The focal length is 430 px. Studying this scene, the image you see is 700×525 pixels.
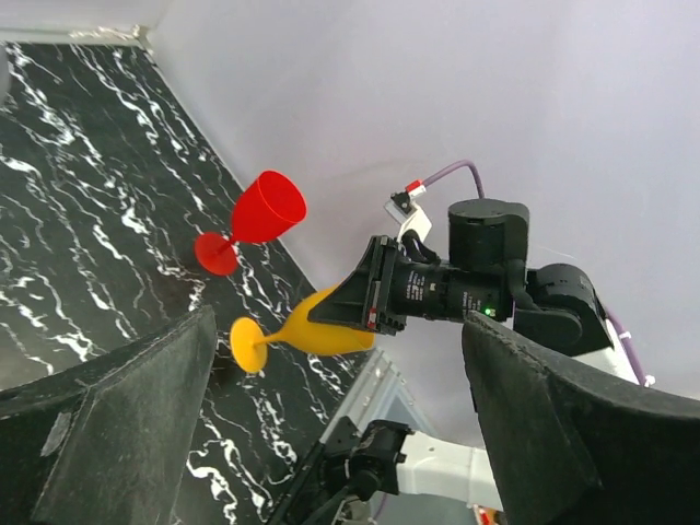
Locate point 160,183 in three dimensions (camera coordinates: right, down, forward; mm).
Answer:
(-276, -125, 648)

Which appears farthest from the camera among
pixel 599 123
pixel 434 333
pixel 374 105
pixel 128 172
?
pixel 434 333

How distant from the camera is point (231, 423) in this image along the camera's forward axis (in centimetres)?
55.9

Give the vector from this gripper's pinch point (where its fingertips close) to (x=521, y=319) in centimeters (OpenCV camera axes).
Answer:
(15.7, 2.8, 22.1)

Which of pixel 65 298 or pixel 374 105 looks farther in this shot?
pixel 374 105

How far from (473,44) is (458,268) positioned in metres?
0.35

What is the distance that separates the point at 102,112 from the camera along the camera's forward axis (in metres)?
0.63

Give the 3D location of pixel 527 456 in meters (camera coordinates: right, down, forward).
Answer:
(0.041, 0.043, 0.095)

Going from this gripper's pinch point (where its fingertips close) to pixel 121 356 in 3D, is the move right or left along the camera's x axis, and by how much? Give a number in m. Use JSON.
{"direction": "left", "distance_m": 0.049}

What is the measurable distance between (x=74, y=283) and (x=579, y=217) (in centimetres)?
66.2

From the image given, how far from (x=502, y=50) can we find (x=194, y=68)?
539 mm

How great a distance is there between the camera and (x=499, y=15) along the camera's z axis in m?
0.54

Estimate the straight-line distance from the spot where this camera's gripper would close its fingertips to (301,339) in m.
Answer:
0.37

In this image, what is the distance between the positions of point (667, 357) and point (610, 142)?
0.34 meters

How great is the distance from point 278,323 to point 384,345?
25.9 cm

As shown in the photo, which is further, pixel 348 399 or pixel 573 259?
pixel 348 399

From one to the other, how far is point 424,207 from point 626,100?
302 millimetres

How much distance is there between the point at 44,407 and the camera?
0.214ft

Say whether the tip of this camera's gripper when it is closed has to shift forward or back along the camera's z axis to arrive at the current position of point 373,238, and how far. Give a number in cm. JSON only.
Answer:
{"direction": "forward", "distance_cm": 30.8}

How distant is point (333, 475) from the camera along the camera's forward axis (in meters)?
0.60

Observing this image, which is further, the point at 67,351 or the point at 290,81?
the point at 290,81

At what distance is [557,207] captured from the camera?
0.61 m

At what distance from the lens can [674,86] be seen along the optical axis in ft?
1.64

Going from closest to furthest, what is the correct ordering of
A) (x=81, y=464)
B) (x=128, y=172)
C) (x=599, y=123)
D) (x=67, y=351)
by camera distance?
(x=81, y=464), (x=67, y=351), (x=599, y=123), (x=128, y=172)

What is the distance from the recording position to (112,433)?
83 mm

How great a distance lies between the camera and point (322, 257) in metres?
0.82

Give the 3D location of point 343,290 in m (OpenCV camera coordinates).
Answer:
(0.002, 0.027, 0.470)
